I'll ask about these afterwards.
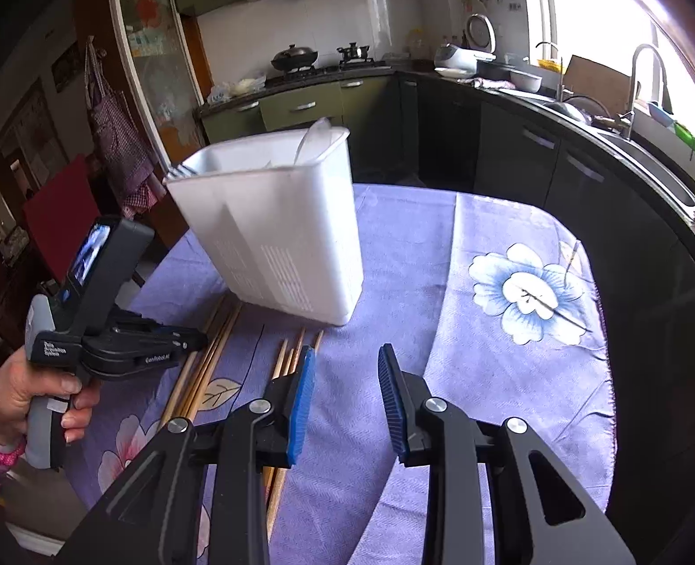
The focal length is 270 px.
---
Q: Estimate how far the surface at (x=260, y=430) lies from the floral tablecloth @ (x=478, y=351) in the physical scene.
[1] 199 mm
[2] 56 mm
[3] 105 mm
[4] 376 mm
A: 1
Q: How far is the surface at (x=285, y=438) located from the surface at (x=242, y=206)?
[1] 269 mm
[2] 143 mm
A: 2
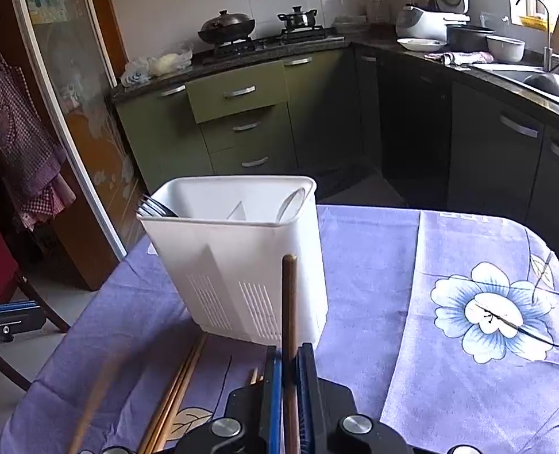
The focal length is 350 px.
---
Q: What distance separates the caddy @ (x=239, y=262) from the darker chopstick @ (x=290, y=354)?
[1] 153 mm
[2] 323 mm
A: 1
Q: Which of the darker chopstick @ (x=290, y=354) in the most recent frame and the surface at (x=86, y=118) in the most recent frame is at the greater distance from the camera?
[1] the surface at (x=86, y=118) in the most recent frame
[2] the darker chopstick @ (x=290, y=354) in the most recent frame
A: 1
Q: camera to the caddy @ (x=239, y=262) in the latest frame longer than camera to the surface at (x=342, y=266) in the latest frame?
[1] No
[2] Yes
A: 1
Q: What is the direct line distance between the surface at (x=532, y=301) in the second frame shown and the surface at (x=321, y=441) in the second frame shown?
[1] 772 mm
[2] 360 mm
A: 2
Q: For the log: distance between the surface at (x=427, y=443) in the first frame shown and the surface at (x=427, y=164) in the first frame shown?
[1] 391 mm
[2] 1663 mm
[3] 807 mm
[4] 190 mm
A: 2
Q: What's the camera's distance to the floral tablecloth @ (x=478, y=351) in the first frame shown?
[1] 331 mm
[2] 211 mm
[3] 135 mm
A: 2
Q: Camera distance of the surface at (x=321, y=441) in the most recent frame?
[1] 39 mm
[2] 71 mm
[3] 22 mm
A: 2
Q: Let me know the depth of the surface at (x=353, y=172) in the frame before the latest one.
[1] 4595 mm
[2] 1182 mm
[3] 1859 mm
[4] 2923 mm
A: 3
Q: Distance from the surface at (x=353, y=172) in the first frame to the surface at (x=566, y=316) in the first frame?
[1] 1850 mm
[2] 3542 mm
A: 1
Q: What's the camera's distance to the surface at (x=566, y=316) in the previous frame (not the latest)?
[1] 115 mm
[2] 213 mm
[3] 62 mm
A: 2
